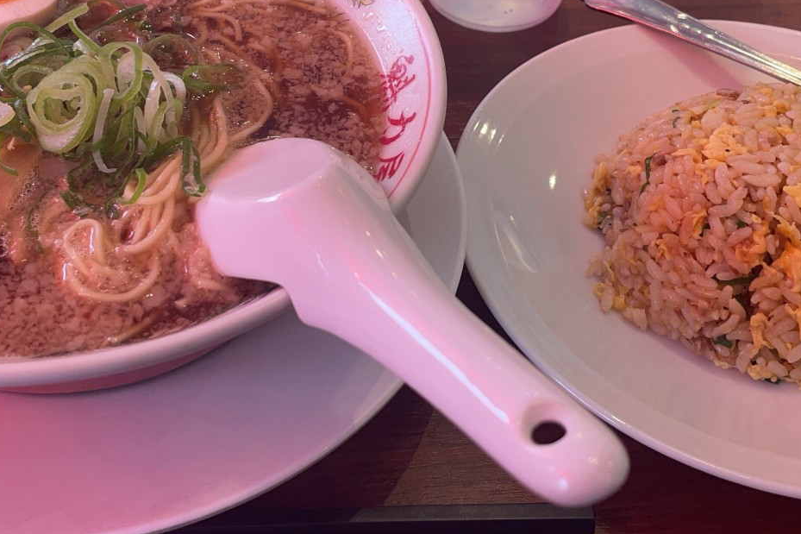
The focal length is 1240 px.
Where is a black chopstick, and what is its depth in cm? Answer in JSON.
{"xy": [409, 521], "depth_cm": 44.4}
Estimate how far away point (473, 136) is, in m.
0.577
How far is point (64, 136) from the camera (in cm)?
47.9
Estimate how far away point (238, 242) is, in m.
0.429
